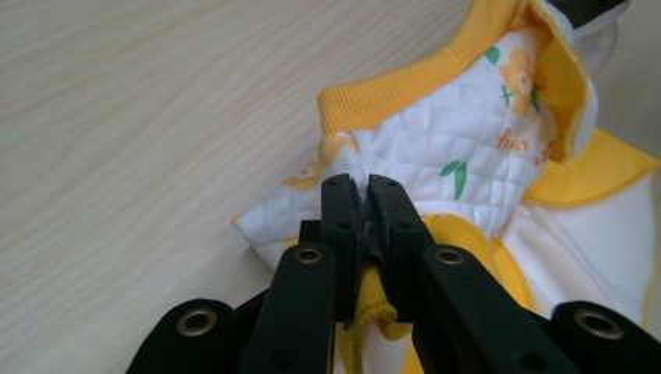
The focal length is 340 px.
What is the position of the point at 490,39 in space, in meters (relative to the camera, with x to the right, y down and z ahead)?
(0.065, -0.060, 0.136)

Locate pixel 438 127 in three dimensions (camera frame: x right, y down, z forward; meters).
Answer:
(0.035, -0.019, 0.109)

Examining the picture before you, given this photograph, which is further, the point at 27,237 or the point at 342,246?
the point at 27,237

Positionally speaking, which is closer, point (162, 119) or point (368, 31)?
point (162, 119)

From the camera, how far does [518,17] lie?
142 mm

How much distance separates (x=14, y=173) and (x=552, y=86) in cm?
25.8

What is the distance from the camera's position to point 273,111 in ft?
0.688

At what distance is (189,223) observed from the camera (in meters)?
0.168

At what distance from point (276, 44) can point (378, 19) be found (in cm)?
8.8

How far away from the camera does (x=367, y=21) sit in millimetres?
266

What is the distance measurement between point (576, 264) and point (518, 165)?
9.2 cm

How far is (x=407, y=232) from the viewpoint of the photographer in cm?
7.5

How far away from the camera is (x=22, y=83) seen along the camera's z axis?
19.5cm

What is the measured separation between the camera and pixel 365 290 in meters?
0.078

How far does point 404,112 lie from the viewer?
111 millimetres

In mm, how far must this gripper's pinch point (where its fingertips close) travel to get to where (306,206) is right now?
19

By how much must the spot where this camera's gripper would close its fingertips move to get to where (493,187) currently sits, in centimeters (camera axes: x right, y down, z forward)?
(5.3, -0.7, 1.6)

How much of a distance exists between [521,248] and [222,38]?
23.3 cm

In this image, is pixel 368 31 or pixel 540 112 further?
pixel 368 31

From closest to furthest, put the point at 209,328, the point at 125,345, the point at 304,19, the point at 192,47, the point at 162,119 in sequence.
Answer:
the point at 209,328, the point at 125,345, the point at 162,119, the point at 192,47, the point at 304,19

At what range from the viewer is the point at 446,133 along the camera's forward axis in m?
0.109

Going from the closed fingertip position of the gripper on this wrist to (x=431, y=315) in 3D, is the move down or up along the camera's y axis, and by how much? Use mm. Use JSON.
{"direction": "down", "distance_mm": 18}

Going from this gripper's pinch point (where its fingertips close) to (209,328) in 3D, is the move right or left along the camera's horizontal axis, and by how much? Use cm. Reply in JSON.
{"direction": "left", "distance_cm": 3.0}

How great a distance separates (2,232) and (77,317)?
56 millimetres

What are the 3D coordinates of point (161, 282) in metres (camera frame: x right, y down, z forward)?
(-0.077, 0.043, 0.152)

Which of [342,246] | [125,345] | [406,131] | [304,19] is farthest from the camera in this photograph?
[304,19]

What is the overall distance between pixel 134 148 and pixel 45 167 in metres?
0.042
